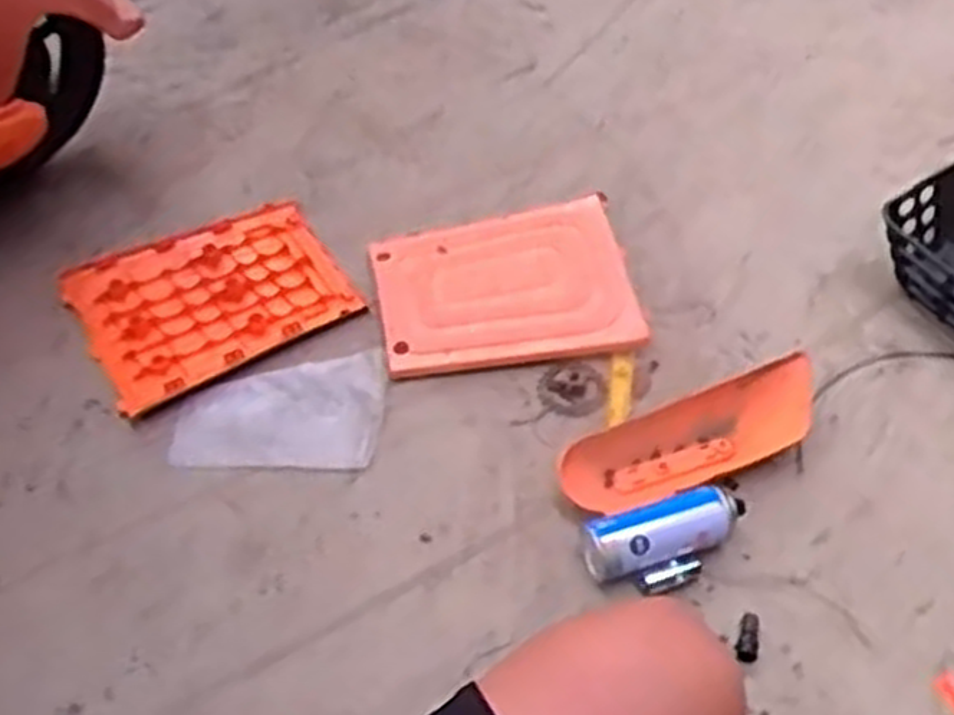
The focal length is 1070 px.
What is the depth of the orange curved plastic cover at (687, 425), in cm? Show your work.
Opposite edges: (560, 491), (812, 386)
True span ≈ 32.0 cm
Apparent span = √((812 − 560)² + (491 − 386)²) = 273 px
Distance from the camera = focal length × true span / apparent span = 1070 × 32.0 / 273 = 125.4 cm
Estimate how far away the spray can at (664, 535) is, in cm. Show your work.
Opposite edges: (583, 556), (745, 506)
True span ≈ 18.5 cm
Apparent span = √((745 − 583)² + (556 − 506)²) = 170 px
Distance from the camera = focal length × true span / apparent span = 1070 × 18.5 / 170 = 116.4 cm
